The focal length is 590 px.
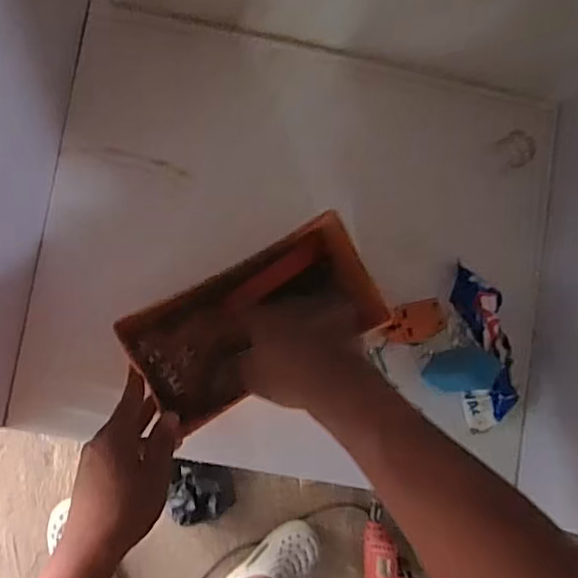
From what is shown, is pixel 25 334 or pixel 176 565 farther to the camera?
pixel 176 565

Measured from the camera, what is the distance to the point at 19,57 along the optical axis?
20.04 inches

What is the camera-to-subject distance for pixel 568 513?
1.996 feet

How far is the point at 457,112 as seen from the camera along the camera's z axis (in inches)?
29.29

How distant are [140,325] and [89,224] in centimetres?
15.1

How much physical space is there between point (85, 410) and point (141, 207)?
22.1cm

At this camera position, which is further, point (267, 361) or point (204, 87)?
point (204, 87)

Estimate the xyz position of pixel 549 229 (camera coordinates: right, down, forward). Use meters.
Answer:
(0.290, -0.063, 0.724)

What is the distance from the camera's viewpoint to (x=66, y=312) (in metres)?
0.590

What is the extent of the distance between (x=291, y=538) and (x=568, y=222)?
3.191ft

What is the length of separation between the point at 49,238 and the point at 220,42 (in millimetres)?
272

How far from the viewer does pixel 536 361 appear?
26.61 inches

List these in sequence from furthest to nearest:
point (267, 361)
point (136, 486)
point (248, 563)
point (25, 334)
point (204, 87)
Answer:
point (248, 563) > point (204, 87) > point (25, 334) > point (267, 361) > point (136, 486)

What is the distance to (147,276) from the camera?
24.30 inches

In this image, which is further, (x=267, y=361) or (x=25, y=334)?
(x=25, y=334)

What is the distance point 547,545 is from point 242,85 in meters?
0.509

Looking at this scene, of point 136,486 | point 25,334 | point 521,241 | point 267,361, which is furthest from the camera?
point 521,241

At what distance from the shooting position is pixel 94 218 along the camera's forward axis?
60.7 cm

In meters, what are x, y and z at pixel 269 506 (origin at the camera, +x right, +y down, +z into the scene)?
(-0.050, 0.534, 1.395)

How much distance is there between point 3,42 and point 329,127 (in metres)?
0.345

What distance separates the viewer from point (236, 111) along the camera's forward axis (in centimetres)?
64.1

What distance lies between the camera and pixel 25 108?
0.528 m

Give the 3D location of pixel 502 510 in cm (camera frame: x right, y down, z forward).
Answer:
(14.1, 15.0, 40.1)
